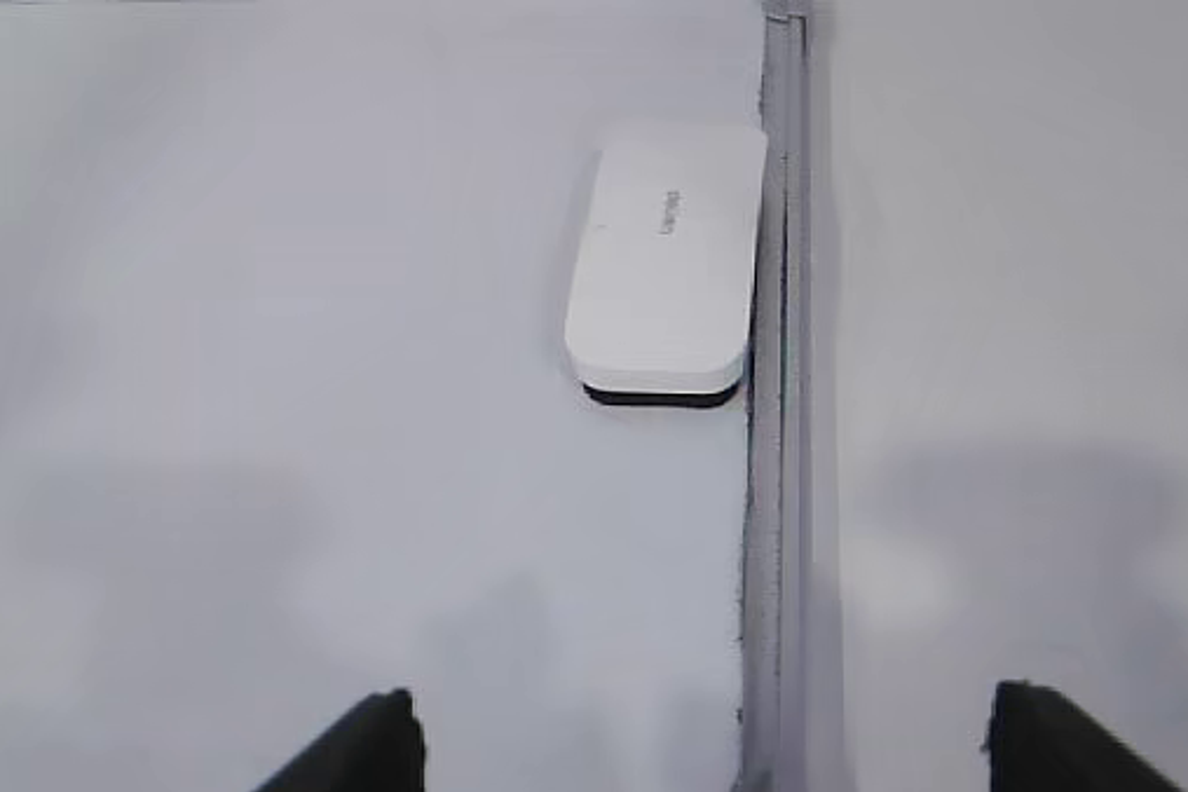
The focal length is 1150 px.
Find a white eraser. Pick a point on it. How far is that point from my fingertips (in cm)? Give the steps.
Where the fingertips would meet: pixel (700, 761), depth ≈ 12.1 cm
White eraser: pixel (661, 291), depth ≈ 38.1 cm
Ahead = object depth - fingertip depth = 38.1 - 12.1 = 26.0 cm
Right of the fingertips ≈ -1.5 cm
Down from the fingertips ≈ -10.1 cm
Total distance = √(ahead² + right² + down²) = √(26.0² + (-1.5)² + (-10.1)²) = 27.9 cm
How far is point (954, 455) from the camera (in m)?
0.386
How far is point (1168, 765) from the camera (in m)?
0.320
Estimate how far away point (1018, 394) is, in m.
0.401
